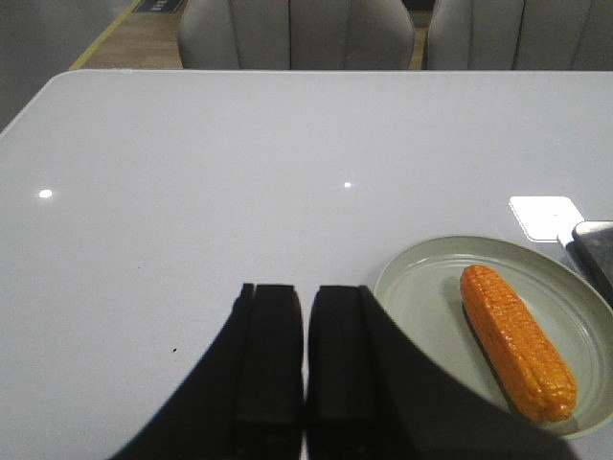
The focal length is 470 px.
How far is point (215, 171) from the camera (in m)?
0.580
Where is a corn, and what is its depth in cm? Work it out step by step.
Location: (534, 376)
Edges: (464, 270), (563, 419)
Span in the image = √((563 - 464)² + (419 - 270)²) = 179 px
Real span ≈ 13.0 cm
Depth = focal length × real span / span in the image = 470 × 13.0 / 179 = 34.1 cm
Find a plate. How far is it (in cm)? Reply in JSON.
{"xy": [418, 285], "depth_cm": 42.6}
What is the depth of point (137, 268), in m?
0.453
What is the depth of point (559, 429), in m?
0.321
